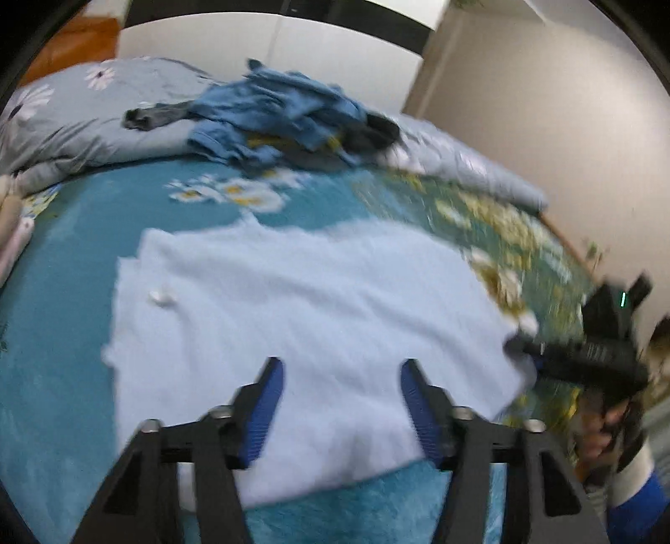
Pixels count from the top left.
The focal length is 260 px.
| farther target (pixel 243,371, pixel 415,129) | pixel 415,129 |
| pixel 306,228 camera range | 29.8cm |
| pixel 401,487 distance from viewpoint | 13.9cm |
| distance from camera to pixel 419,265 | 29.2cm |
